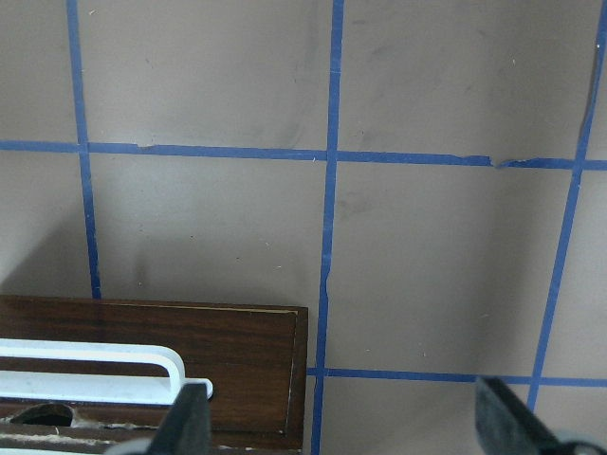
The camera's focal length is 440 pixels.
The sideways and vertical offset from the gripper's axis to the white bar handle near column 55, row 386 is 0.19 m left and 0.07 m down.
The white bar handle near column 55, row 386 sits 0.25 m from the gripper's fingertips.
